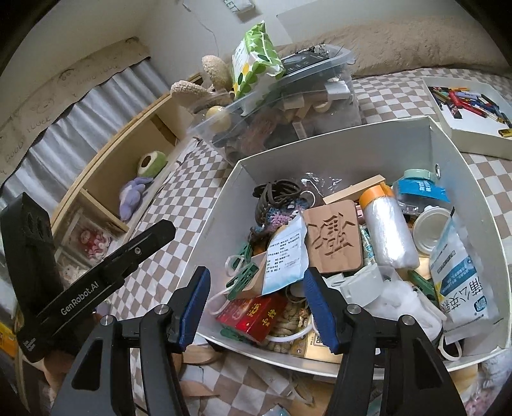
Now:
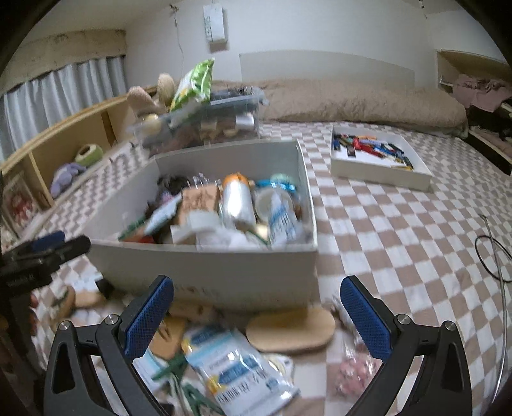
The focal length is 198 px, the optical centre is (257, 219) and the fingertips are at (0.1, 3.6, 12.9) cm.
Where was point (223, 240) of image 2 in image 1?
[390, 304]
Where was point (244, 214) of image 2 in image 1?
[409, 257]
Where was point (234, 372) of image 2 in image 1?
out of view
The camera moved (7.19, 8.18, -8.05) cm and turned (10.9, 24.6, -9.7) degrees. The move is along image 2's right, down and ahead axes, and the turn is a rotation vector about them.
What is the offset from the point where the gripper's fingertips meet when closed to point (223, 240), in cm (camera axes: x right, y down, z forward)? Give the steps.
Same point in image 1: (390, 304)
Lens distortion: too large to triangulate
Depth ≈ 21.2 cm
Right of the camera = (x - centre x) * depth / focal length = (223 - 257) * 21.2 / 198 = -3.6 cm
Down from the camera = (y - centre y) * depth / focal length = (240 - 219) * 21.2 / 198 = 2.2 cm
Offset = (right, down, depth) - fingertips = (-3.6, 2.2, 21.2) - (0.1, 3.6, 12.9) = (-3.7, -1.4, 8.3) cm
If I closed now, would that point be between the fingertips? no
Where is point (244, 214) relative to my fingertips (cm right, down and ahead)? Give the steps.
Same point in image 1: (409, 257)
Lens distortion: too large to triangulate
Depth ≈ 23.9 cm
Right of the camera = (x - centre x) * depth / focal length = (244 - 257) * 23.9 / 198 = -1.6 cm
Down from the camera = (y - centre y) * depth / focal length = (214 - 219) * 23.9 / 198 = -0.6 cm
Offset = (right, down, depth) - fingertips = (-1.6, -0.6, 23.9) - (0.1, 3.6, 12.9) = (-1.7, -4.2, 11.0) cm
If I closed now, would that point be between the fingertips? no
